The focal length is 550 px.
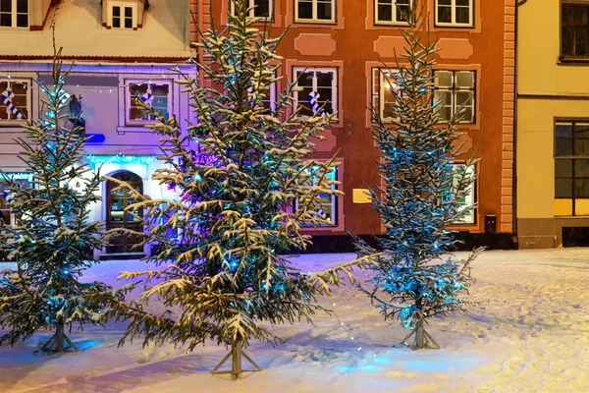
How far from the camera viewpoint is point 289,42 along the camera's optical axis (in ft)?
58.3

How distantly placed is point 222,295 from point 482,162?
1513 centimetres

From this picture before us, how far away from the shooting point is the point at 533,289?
1106 centimetres

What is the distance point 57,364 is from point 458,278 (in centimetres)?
496

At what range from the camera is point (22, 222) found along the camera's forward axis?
6668 millimetres

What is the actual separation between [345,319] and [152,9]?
13.9 meters

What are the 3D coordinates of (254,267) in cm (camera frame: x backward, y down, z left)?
(-551, 71, 39)

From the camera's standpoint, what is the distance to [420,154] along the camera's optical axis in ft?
22.6

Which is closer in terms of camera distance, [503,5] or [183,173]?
[183,173]

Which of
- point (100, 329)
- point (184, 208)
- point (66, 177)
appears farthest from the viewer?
point (100, 329)

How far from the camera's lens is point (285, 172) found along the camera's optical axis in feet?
18.4

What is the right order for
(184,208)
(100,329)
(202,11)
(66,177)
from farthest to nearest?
(202,11), (100,329), (66,177), (184,208)

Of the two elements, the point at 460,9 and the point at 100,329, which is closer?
the point at 100,329

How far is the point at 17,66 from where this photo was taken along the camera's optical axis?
16656 millimetres

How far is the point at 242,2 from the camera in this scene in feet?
17.8

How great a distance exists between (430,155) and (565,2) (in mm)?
15461

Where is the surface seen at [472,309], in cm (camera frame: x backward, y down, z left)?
(-936, 191, -300)

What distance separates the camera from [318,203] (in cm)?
557

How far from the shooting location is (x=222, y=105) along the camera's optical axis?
5.75m

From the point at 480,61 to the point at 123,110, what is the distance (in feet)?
38.6

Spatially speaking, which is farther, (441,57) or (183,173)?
(441,57)

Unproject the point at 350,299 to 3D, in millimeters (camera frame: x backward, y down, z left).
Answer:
(-10383, 1919, -1056)

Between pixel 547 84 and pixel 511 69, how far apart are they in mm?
1351
